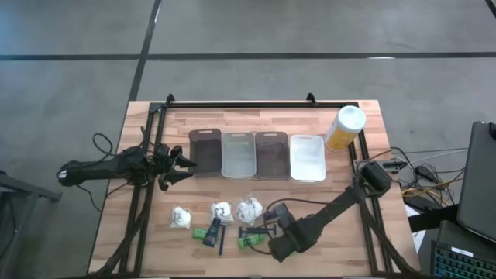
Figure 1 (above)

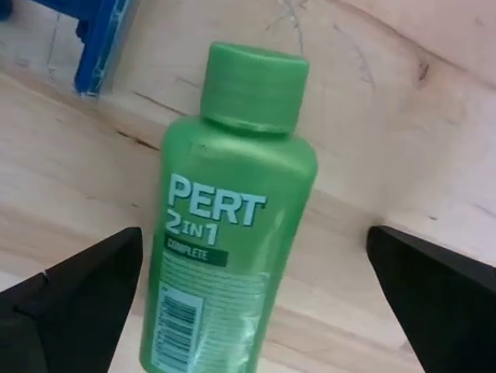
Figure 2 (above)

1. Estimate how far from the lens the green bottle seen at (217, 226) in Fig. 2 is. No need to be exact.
8 cm
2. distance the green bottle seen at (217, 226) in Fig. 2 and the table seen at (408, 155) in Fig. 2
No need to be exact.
6 cm
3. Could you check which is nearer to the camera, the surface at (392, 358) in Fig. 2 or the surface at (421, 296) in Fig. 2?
the surface at (421, 296) in Fig. 2
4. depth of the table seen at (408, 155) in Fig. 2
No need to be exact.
10 cm
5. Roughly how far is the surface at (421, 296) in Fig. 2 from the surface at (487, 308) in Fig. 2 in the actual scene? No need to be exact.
2 cm
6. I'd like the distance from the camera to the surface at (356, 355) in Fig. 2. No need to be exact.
13 cm
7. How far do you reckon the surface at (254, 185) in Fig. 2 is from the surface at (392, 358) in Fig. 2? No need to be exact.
10 cm
